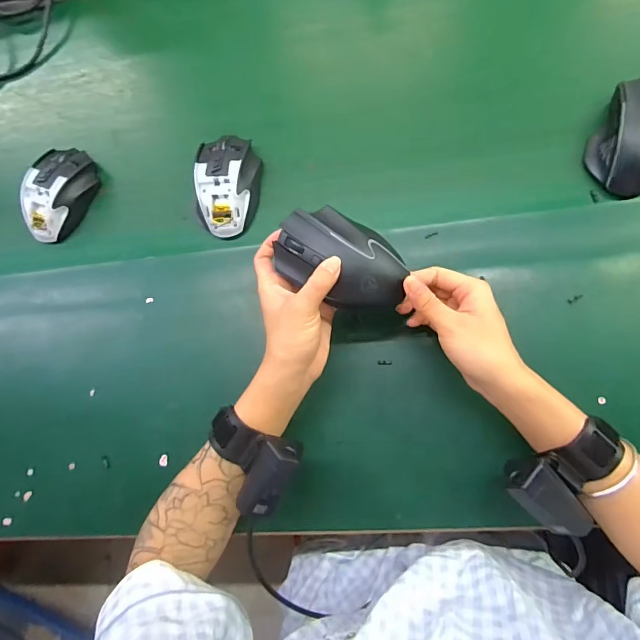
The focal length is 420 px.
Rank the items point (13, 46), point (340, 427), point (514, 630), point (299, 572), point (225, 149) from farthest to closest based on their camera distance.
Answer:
point (13, 46)
point (299, 572)
point (225, 149)
point (340, 427)
point (514, 630)

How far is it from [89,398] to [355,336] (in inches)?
11.99

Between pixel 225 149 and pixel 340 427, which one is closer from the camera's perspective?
pixel 340 427

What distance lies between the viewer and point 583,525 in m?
0.326

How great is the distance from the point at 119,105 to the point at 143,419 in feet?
1.276

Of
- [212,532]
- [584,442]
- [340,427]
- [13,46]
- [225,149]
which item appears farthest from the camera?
[13,46]

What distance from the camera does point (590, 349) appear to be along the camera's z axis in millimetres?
395

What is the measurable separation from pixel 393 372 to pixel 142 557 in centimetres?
28.2

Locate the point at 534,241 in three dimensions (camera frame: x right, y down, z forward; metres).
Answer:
(0.212, -0.078, 0.417)

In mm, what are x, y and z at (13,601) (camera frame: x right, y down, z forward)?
(-794, 729, 1089)

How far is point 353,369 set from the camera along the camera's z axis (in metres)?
0.427

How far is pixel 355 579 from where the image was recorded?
0.489m

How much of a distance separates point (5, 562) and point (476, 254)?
148.9cm

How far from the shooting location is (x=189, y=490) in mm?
366

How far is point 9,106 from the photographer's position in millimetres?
569

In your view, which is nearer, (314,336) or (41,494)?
(314,336)

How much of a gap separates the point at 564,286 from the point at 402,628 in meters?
0.325

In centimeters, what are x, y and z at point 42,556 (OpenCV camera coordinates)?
(-81.9, 69.9, 124.2)

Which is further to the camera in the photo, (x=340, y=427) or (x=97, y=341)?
(x=97, y=341)

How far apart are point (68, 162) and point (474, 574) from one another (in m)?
0.611

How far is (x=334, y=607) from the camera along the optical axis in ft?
1.522

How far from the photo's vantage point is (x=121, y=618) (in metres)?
0.310

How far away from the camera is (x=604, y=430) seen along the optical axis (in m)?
0.327
